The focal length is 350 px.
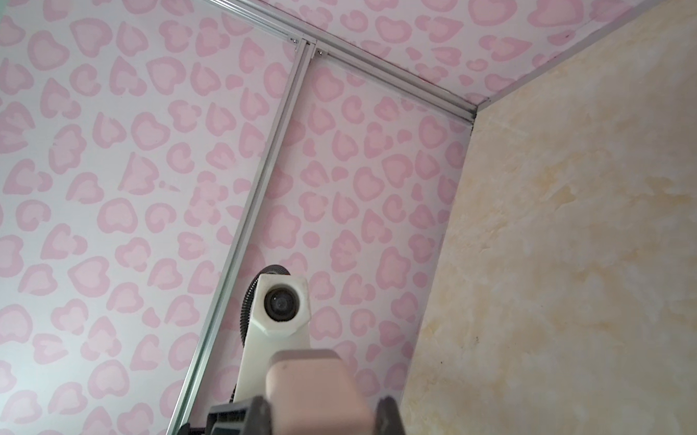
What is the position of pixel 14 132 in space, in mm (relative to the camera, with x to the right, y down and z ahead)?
(-636, -151, 612)

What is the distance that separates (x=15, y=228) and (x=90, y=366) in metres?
0.280

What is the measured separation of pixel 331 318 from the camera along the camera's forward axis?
2.449 ft

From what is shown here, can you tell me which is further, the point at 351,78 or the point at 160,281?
the point at 351,78

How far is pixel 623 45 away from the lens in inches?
19.13

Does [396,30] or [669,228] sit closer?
[669,228]

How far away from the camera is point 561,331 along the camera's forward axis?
0.427 m

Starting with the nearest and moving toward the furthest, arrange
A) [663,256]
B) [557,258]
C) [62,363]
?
1. [663,256]
2. [557,258]
3. [62,363]

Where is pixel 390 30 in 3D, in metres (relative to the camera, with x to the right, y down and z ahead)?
(0.078, -0.343, 0.702)

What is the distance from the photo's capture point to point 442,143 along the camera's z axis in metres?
0.846

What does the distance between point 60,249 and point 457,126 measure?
2.876 feet

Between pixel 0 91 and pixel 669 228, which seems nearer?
pixel 669 228

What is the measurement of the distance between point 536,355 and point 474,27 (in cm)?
49.9

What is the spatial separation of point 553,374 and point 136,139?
2.527ft

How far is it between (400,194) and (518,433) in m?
0.484

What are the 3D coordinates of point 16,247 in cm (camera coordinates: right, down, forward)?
(-62.2, 5.2, 60.0)

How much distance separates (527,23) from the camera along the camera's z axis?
58.9 cm

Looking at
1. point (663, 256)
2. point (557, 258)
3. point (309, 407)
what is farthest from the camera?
point (557, 258)

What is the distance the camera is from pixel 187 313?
66.9 cm

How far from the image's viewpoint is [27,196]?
2.003 ft

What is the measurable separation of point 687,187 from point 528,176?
0.706 ft

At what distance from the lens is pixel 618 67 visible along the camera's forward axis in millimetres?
483

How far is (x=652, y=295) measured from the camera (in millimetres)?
353
